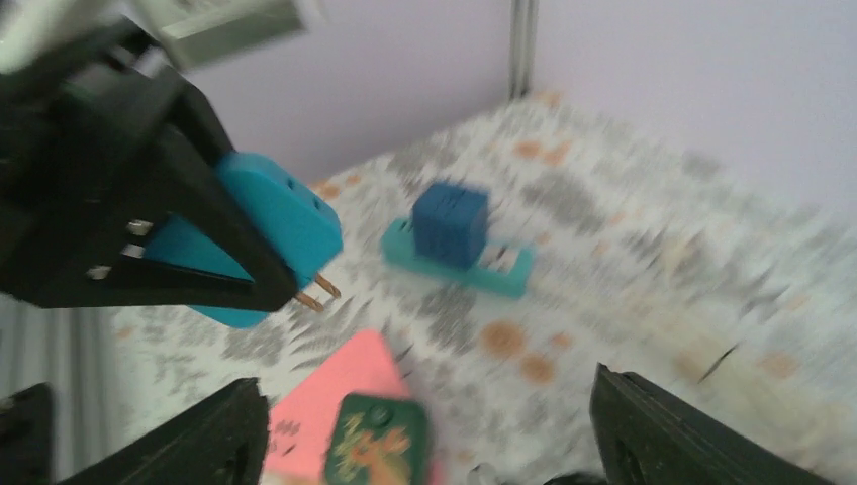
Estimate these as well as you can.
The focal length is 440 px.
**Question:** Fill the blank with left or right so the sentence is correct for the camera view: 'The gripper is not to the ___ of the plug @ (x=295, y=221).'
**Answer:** left

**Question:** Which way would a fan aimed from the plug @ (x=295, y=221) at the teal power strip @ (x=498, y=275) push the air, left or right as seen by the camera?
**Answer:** right

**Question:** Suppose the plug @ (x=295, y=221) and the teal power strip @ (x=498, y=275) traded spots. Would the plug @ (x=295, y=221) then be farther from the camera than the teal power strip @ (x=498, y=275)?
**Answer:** yes

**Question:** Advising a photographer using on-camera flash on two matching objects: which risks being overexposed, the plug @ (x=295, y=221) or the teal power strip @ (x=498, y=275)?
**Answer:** the plug

